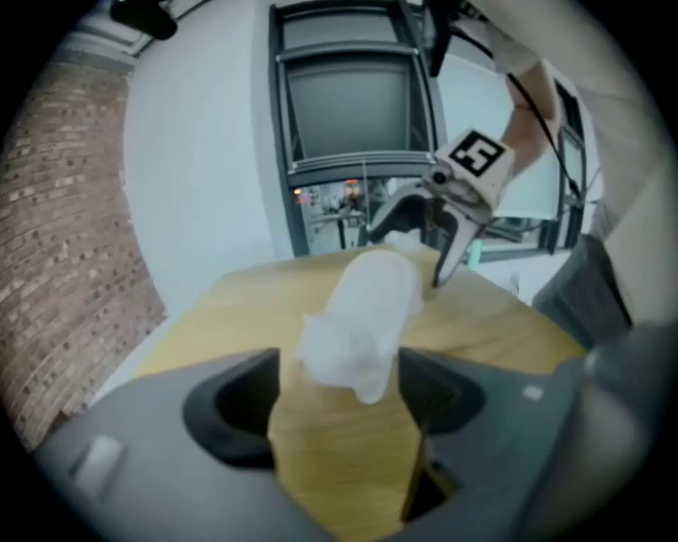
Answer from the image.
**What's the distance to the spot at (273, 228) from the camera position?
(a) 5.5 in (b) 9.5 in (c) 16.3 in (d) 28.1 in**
d

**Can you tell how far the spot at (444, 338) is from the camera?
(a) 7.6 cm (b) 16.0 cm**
b

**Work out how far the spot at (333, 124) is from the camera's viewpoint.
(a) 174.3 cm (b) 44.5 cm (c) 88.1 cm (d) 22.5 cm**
c

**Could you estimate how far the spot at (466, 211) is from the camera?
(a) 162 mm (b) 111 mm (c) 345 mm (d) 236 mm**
a

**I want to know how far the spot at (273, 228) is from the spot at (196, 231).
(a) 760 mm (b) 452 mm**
b

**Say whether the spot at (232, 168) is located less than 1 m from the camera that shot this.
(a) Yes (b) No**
a

